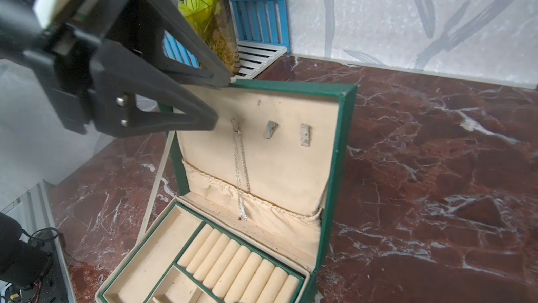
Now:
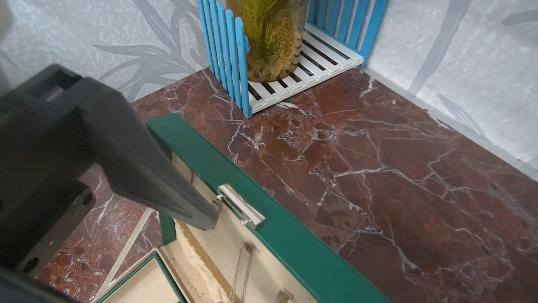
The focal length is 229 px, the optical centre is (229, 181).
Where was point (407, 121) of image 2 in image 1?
[328, 72]
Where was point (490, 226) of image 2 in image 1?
[399, 108]
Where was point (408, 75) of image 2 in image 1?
[320, 45]
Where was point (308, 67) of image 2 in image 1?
[249, 65]
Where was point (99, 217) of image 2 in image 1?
[114, 218]
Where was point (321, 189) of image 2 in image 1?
hidden
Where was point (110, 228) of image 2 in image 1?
[125, 221]
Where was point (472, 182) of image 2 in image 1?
[380, 89]
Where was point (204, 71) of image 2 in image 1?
hidden
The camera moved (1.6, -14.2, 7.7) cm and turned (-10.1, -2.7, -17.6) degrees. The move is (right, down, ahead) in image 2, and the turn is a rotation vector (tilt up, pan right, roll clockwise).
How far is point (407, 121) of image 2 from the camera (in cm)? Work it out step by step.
Match in image 1: (328, 72)
Lens distortion: small, but non-square pixels can throw off triangulation
Estimated depth ≈ 39.8 cm
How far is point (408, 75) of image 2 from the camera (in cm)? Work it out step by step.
Match in image 1: (320, 45)
Lens distortion: small, but non-square pixels can throw off triangulation
Estimated depth ≈ 44.4 cm
